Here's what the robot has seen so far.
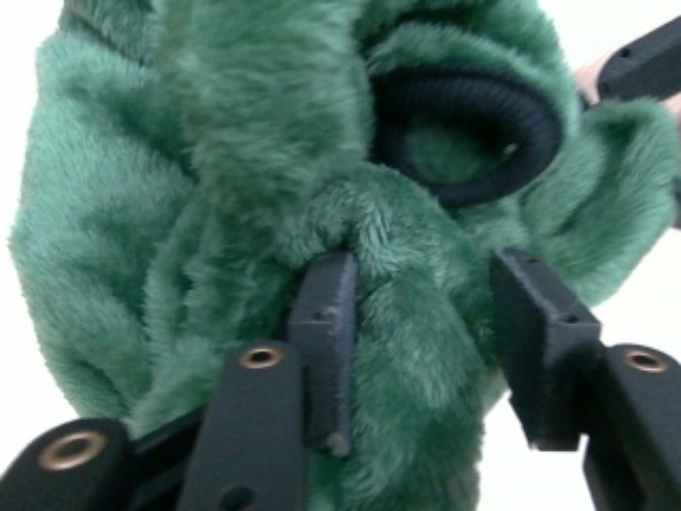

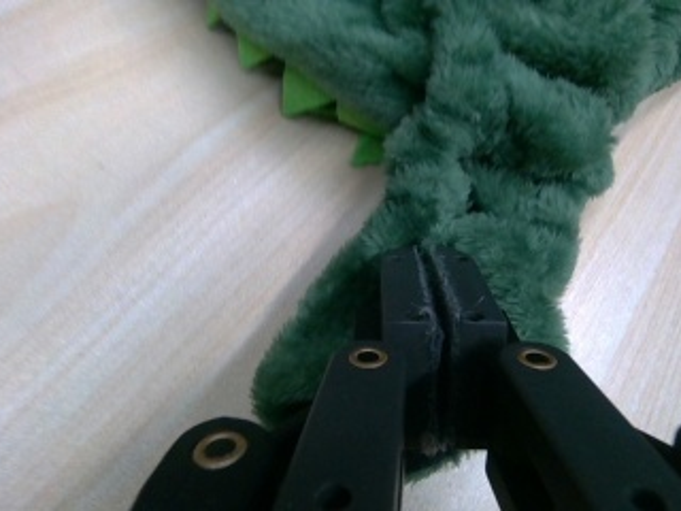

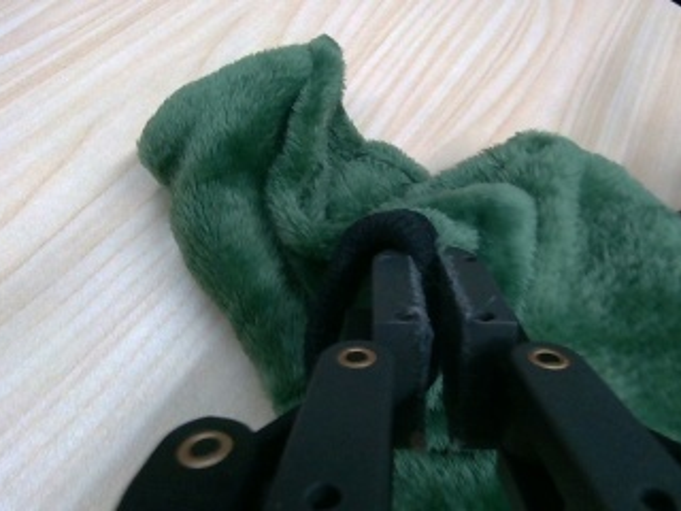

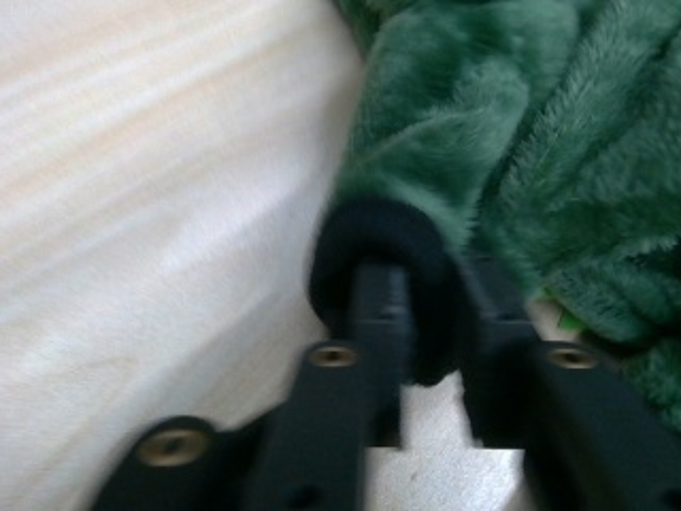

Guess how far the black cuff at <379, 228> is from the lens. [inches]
3.6 inches.
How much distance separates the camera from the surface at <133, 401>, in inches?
Its depth is about 4.3 inches.
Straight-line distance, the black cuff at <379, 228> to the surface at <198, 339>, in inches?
Estimated: 2.2 inches.
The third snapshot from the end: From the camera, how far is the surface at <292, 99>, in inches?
Around 5.1 inches.
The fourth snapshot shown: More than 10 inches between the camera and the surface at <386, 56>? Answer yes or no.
No
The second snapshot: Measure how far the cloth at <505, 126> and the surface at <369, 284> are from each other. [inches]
Around 1.8 inches, point to point.
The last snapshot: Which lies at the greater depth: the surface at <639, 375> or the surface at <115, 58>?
Looks like the surface at <115, 58>.
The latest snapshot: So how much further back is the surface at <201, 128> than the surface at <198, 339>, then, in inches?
About 0.8 inches further away.
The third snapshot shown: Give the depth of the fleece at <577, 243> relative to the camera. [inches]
The camera is 5.1 inches from the fleece at <577, 243>.
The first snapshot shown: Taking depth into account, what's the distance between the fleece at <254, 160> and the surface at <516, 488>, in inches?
About 3.9 inches.
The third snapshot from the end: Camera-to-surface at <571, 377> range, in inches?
Estimated at 2.5 inches.
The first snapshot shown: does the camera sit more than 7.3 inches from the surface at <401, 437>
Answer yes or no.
No
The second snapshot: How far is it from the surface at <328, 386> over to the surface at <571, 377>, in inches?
Somewhere around 1.3 inches.
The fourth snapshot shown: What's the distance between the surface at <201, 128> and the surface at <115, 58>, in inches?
Close to 1.3 inches.
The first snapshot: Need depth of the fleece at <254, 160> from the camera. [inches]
That's 3.5 inches.
